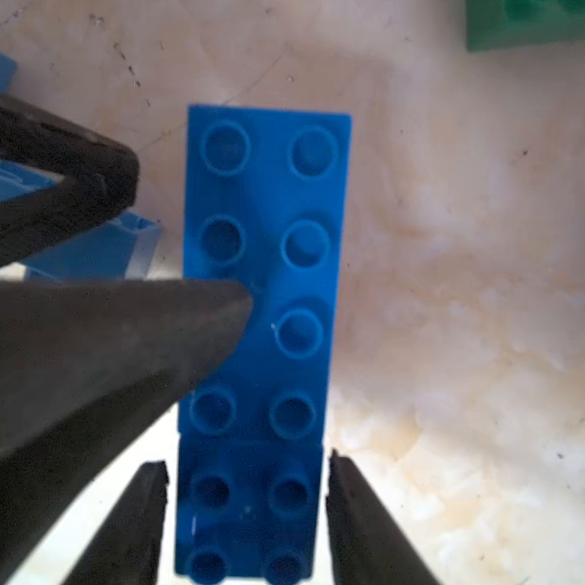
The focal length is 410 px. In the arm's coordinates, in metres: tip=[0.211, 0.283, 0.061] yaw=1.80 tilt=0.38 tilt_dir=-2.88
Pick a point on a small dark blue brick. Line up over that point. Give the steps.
Small dark blue brick: at (247, 521)
Spot straight below the gripper: (242, 495)
Error right in the picture ~ 0.001 m
Error up in the picture ~ 0.001 m
Picture right, in the arm's axes = (cos(yaw), sin(yaw)) = (cos(1.80), sin(1.80)) = (-0.227, 0.974)
Picture up, in the arm's axes = (-sin(yaw), cos(yaw)) = (-0.974, -0.227)
Move = error right * picture right + error up * picture up = 0.001 * (-0.227, 0.974) + 0.001 * (-0.974, -0.227) = (-0.001, 0.001) m
New position = tip + move = (0.211, 0.283) + (-0.001, 0.001) = (0.210, 0.284) m
Distance to move = sqrt((-0.001)**2 + 0.001**2) = 0.001 m
Lined up already (within 0.02 m)? 0.001 < 0.02, so yes
